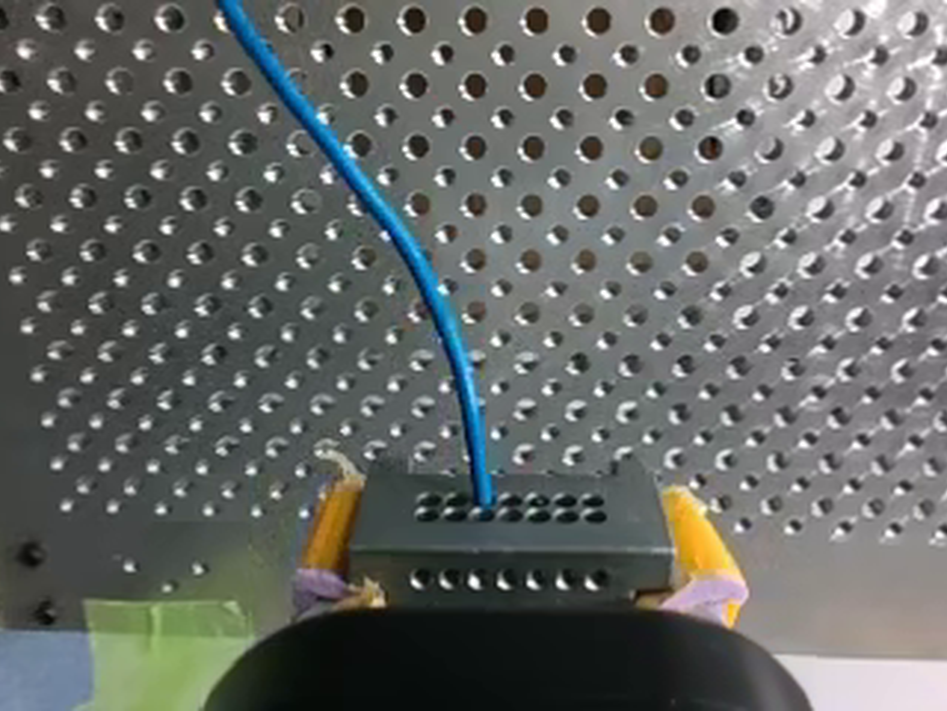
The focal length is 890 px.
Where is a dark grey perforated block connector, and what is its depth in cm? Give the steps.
Pixel: (569, 546)
Endpoints: (353, 534), (667, 534)
Span in the image = 667 - 353 = 314 px
Actual span ≈ 4.1 cm
Depth = focal length · actual span / span in the image = 890 · 4.1 / 314 = 11.6 cm
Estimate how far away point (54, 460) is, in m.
0.368
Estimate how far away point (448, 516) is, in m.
0.120
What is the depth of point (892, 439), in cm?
34.6
